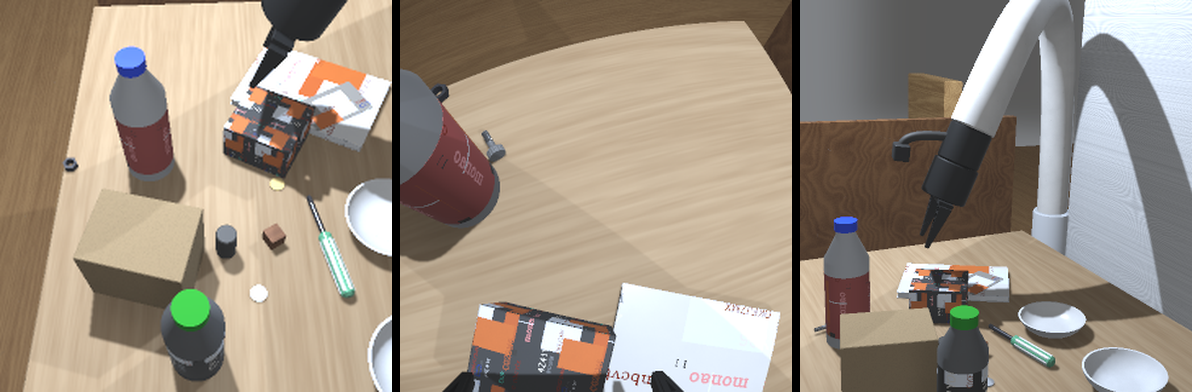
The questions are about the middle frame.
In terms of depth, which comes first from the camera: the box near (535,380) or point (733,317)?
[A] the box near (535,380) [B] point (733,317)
A
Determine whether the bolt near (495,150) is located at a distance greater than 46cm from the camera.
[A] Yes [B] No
B
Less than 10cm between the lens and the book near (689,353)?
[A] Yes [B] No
B
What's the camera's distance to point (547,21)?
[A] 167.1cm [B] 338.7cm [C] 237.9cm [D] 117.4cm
D
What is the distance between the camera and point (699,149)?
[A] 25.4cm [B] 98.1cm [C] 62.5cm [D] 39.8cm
A
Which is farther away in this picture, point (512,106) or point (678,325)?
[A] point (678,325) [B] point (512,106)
B
